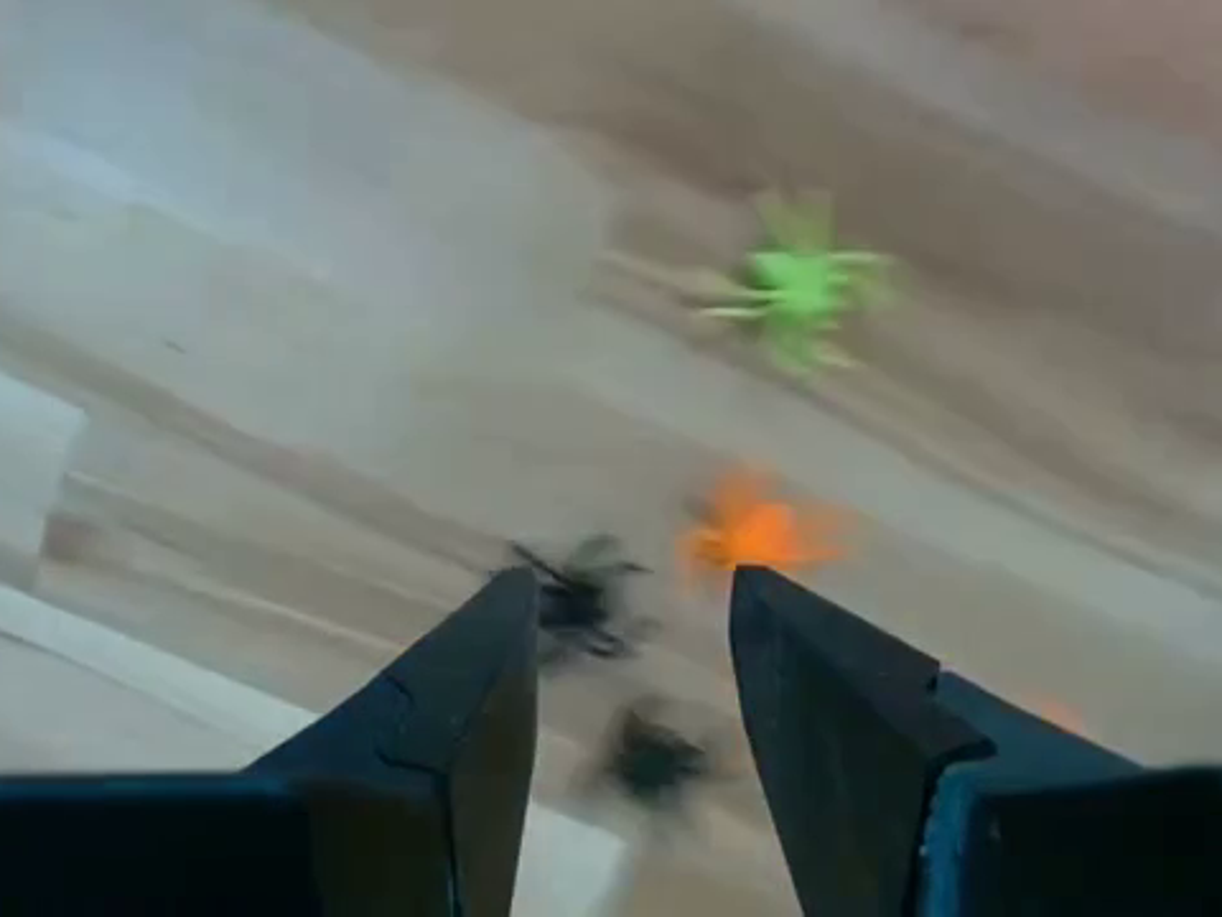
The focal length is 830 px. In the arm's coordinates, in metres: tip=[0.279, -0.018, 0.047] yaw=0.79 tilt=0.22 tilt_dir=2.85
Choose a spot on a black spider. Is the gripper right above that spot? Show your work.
Black spider: at (579, 620)
Spot straight below the gripper: (654, 503)
Offset right in the image ≈ -0.015 m
Offset up in the image ≈ -0.026 m
Image right, in the arm's axes = (cos(yaw), sin(yaw)) = (cos(0.79), sin(0.79)) = (0.704, 0.710)
Image up, in the arm's axes = (-sin(yaw), cos(yaw)) = (-0.710, 0.704)
Move = offset right * image right + offset up * image up = -0.015 * (0.704, 0.710) + (-0.026) * (-0.710, 0.704) = (0.008, -0.029) m
Goal = tip + move = (0.279, -0.018) + (0.008, -0.029) = (0.287, -0.047) m
Length of the move = sqrt(0.008^2 + (-0.029)^2) = 0.030 m
Lined up (within 0.02 m)? 0.030 >= 0.02, so no
